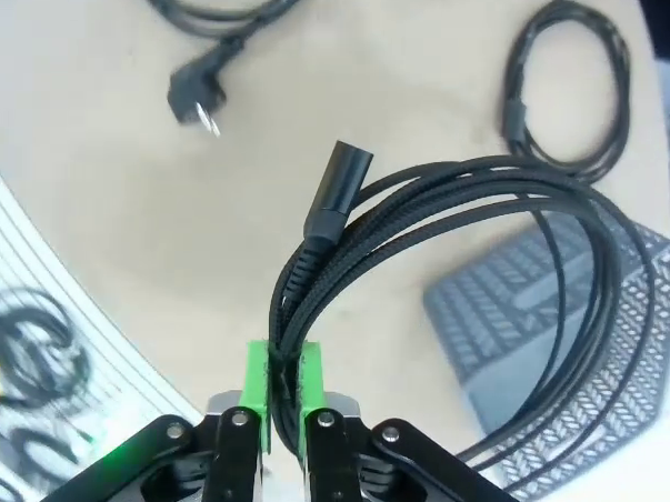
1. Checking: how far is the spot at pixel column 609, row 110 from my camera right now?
Roughly 30.6cm.
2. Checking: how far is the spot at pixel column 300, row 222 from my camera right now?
Roughly 32.0cm.
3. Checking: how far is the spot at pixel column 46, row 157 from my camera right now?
Roughly 26.3cm.
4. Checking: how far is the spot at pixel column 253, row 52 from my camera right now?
Roughly 25.8cm.
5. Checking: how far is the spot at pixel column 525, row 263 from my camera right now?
Roughly 31.1cm.
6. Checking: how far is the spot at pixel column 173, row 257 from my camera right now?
Roughly 31.8cm.
